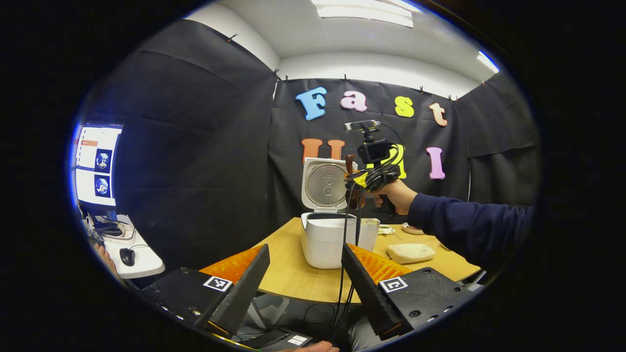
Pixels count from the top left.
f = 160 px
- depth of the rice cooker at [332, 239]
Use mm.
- 381mm
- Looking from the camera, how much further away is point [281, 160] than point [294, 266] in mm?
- 719mm
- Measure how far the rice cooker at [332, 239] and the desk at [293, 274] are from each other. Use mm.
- 175mm
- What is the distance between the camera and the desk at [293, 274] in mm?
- 376mm
